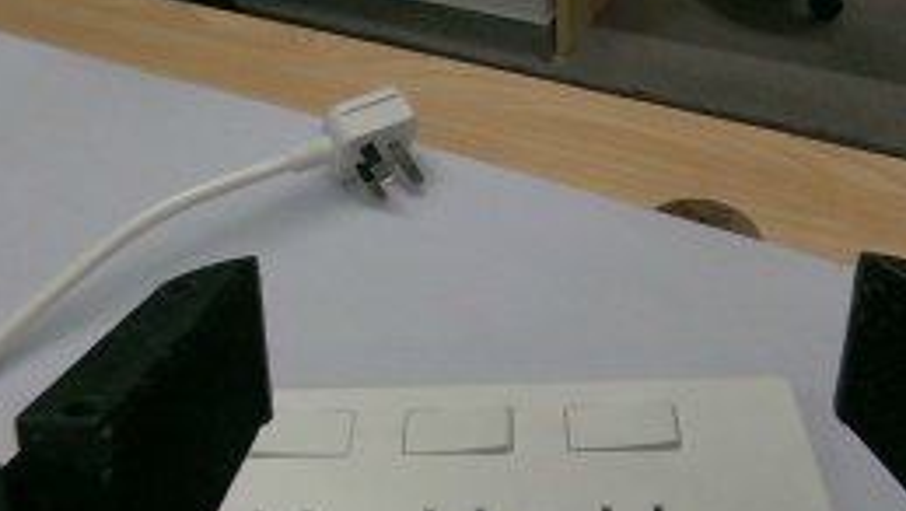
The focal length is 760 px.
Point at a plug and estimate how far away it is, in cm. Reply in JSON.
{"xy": [372, 120], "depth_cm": 29.7}
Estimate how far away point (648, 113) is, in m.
0.383
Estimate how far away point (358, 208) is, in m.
0.311
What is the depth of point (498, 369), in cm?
25.0
